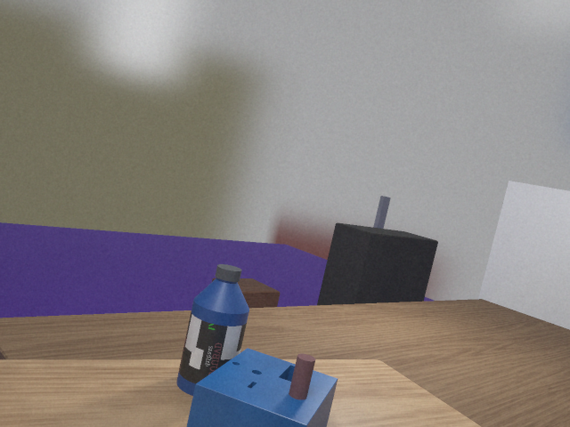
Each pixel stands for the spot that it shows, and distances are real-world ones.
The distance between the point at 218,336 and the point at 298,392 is 128 millimetres.
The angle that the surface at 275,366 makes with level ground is 0 deg.
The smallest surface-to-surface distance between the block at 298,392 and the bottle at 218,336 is 7 millimetres.
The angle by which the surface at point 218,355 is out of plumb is 0 deg.
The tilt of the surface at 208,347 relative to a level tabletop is 90 deg.
